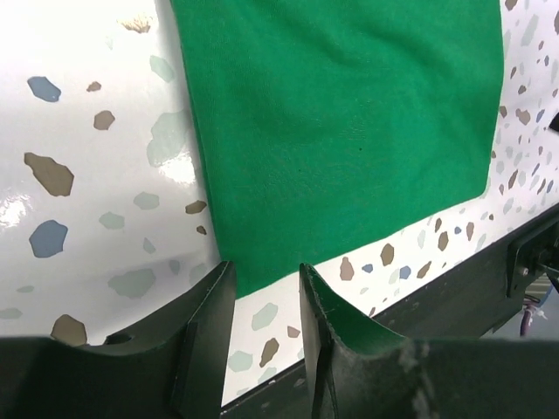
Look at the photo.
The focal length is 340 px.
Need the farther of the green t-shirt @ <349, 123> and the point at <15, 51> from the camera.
green t-shirt @ <349, 123>
